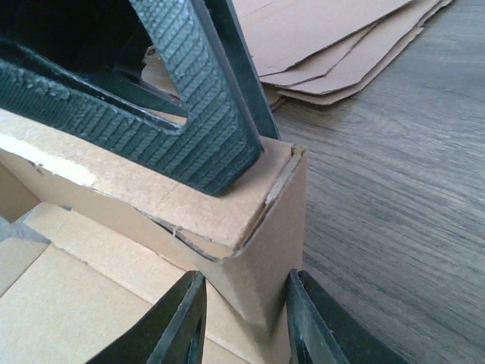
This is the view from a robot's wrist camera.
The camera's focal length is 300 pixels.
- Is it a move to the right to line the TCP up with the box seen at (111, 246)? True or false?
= false
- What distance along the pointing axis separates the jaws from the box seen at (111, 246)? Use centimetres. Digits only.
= 10.9
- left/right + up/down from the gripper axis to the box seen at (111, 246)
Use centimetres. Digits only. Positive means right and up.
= -10.1, -6.7
